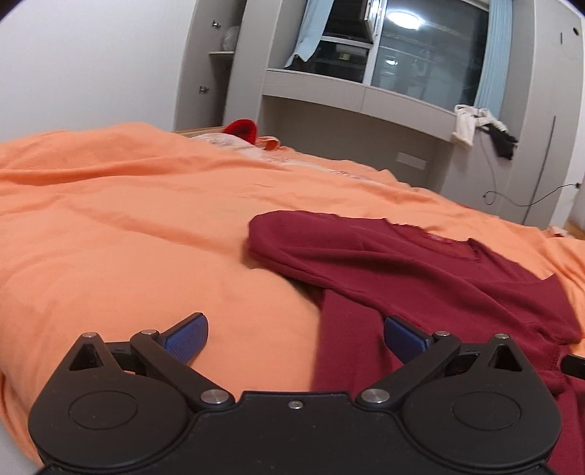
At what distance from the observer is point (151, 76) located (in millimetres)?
1284

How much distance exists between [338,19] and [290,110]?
3.293ft

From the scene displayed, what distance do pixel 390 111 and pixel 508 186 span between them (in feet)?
3.212

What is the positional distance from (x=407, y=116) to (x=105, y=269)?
1.826 metres

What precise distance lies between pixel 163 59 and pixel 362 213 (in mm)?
1763

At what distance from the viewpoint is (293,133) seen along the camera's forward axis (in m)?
2.224

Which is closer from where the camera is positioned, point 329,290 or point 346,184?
point 329,290

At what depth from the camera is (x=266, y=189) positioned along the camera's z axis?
471 millimetres

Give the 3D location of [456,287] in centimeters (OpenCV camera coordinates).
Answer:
(15.5, 3.4, 23.9)

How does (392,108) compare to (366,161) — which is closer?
(392,108)

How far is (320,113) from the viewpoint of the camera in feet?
6.877

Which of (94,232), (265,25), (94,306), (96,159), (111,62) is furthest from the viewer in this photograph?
(265,25)

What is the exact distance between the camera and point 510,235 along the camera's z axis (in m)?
0.554

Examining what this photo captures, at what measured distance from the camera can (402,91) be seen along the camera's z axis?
2.105m

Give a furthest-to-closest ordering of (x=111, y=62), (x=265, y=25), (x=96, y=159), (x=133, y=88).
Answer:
(x=265, y=25), (x=133, y=88), (x=111, y=62), (x=96, y=159)

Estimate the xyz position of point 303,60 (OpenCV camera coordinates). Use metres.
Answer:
(0.020, -1.391, 1.624)

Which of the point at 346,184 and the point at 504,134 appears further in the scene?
the point at 504,134

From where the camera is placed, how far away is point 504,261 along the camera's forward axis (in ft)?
1.209

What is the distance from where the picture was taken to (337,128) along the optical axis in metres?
2.119

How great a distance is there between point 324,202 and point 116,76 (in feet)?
5.024

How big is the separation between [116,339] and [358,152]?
2315 mm

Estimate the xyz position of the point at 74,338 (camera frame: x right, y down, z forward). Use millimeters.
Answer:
(-135, 51, 116)

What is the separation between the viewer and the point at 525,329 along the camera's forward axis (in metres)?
0.212
